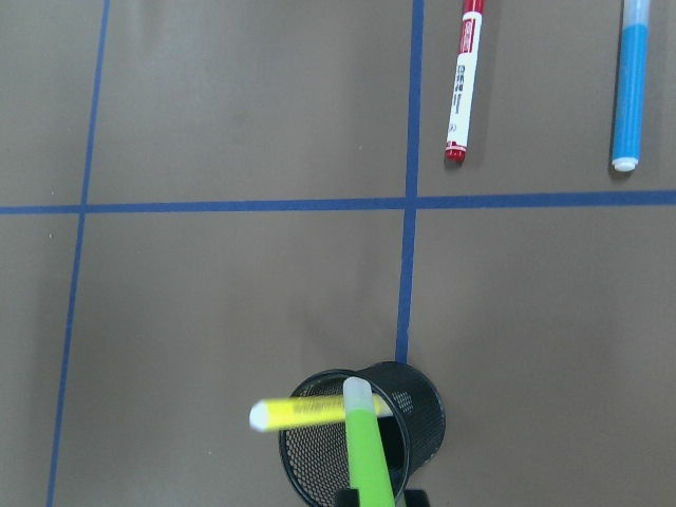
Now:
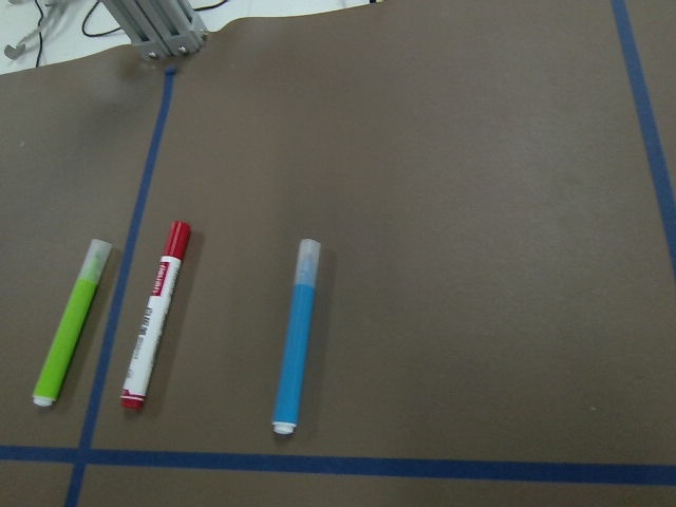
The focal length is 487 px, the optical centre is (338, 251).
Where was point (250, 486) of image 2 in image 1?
[588, 217]
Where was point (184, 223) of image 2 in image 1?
out of view
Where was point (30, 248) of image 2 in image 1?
[311, 27]
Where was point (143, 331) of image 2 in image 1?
[458, 87]
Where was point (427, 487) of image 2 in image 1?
out of view
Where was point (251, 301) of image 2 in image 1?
[571, 51]
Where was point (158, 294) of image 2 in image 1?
[469, 50]
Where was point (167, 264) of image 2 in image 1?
[472, 20]
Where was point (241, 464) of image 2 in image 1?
[576, 200]
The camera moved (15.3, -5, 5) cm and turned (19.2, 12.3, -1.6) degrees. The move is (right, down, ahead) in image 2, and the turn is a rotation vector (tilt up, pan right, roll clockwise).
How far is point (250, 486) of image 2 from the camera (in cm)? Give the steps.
Same point in image 1: (588, 217)
Lens distortion: small
Without the rotation = (588, 217) rotated by (-19.2, -12.3, 1.6) degrees = (471, 385)
Parallax in x = 471 - 250 = 221 px
Pixels from centre = 471 - 338 = 133 px
Depth = (focal length * move right - pixels from centre * move ahead) / parallax = (487 * 15.3 - 133 * 5) / 221 = (7451.1 - 665) / 221 = 6786.1 / 221 = 30.7 cm
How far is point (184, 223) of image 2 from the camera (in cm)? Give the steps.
Same point in image 1: out of view, so can't triangulate
Depth ~ 39.3 cm
